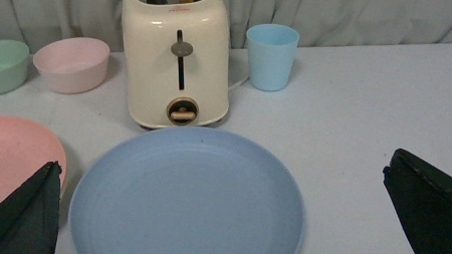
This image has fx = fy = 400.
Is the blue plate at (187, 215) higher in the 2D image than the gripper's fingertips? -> no
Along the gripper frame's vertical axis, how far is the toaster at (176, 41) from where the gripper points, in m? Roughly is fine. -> down by 0.13 metres
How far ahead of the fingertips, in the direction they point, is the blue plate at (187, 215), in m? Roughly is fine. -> roughly 0.20 metres
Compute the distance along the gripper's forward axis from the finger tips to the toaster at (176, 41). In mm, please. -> roughly 338 millimetres
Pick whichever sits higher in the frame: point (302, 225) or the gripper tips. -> the gripper tips
